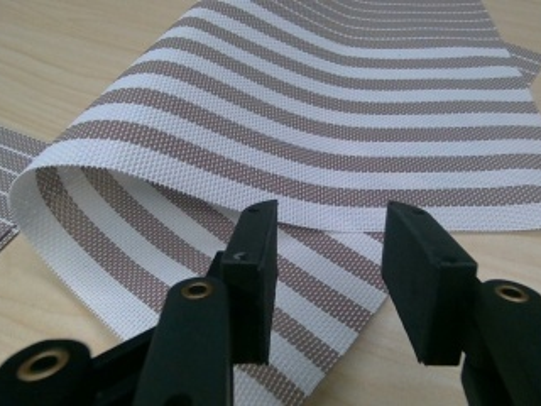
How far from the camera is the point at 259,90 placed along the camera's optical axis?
0.223 m

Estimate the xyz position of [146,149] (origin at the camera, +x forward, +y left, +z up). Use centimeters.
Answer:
(16.6, 5.4, 2.3)

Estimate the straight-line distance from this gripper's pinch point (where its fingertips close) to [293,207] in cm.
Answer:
7.9

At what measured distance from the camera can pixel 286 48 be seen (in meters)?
0.255

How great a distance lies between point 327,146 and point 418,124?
58 mm

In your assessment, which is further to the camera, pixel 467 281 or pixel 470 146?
pixel 470 146

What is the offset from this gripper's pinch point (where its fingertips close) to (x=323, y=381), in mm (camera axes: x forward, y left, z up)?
(34, -5, -65)

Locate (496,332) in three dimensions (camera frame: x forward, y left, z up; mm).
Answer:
(58, -37, -21)

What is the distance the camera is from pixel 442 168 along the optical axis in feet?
0.641

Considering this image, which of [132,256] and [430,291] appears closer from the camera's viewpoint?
[430,291]

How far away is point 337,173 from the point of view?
0.655ft

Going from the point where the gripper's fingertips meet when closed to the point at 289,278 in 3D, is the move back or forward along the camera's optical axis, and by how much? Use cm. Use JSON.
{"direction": "forward", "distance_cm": 5.7}

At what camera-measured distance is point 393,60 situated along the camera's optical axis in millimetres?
253

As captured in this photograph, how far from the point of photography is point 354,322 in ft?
0.509

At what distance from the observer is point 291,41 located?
262 mm

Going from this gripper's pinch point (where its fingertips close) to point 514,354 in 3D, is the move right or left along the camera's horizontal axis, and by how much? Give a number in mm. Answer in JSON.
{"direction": "right", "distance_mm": 20}

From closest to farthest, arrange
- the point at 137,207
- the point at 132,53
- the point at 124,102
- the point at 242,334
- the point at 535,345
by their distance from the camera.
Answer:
the point at 535,345 < the point at 242,334 < the point at 124,102 < the point at 137,207 < the point at 132,53

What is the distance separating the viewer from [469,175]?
0.628 feet

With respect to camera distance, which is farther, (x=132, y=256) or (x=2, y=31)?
(x=2, y=31)

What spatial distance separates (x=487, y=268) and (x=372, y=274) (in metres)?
0.053

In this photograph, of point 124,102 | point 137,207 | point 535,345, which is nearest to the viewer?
point 535,345

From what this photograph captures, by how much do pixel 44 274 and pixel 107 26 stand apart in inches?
8.55

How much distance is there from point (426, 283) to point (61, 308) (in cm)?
16.3

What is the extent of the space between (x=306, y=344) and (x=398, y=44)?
220 millimetres

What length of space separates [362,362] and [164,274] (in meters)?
0.097

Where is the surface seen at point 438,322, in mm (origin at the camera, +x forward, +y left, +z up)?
(73, -34, -24)

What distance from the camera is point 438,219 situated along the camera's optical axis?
0.178 meters
